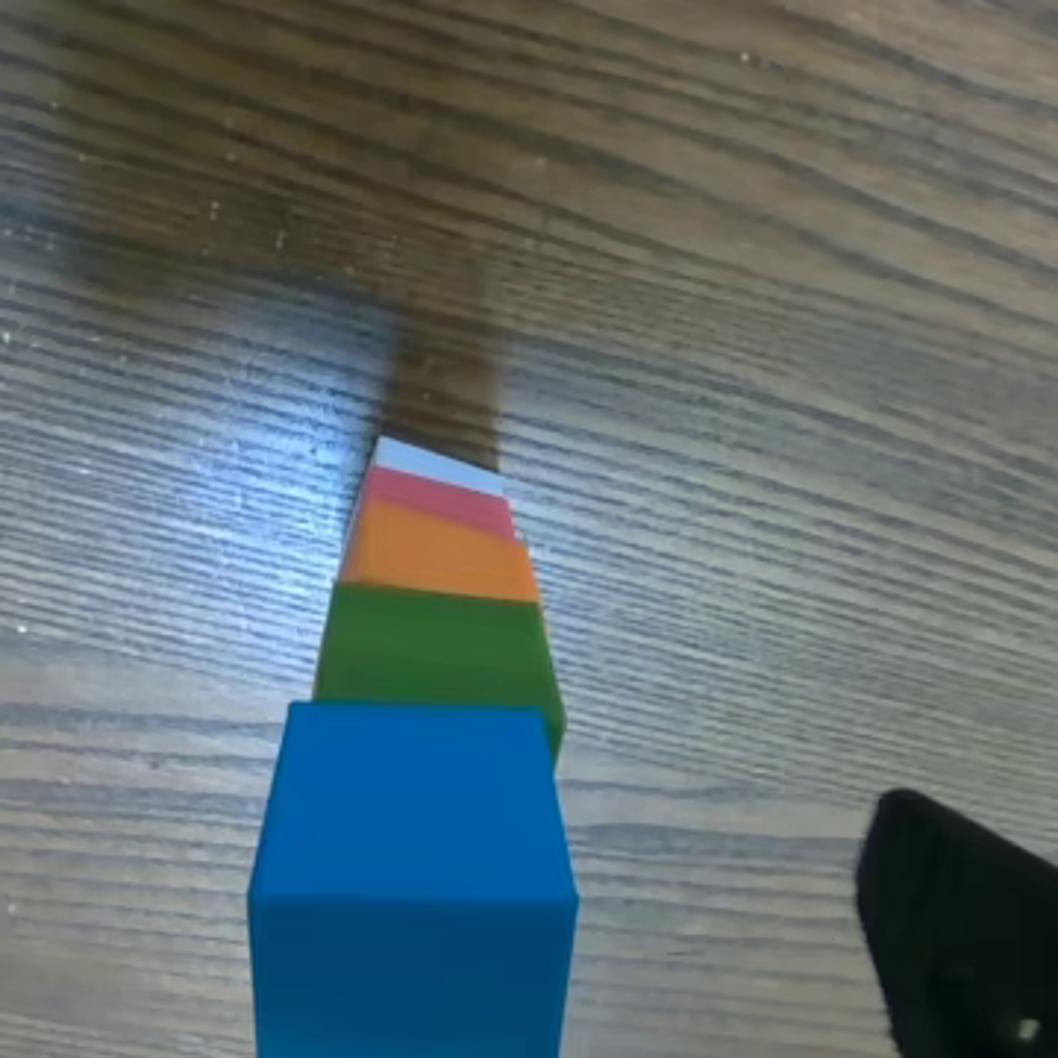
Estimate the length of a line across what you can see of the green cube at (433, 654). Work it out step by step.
Real span: about 2.7 cm
Endpoints: (328, 629), (554, 683)
Apparent span = sqrt((554 - 328)^2 + (683 - 629)^2) = 232 px
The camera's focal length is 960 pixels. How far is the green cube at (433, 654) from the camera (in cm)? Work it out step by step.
Depth = focal length * real span / apparent span = 960 * 2.7 / 232 = 11.2 cm
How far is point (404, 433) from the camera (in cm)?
19.3
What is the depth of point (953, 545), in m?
0.20
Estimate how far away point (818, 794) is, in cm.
22.8
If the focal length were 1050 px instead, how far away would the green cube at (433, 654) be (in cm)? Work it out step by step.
Depth = focal length * real span / apparent span = 1050 * 2.7 / 232 = 12.2 cm
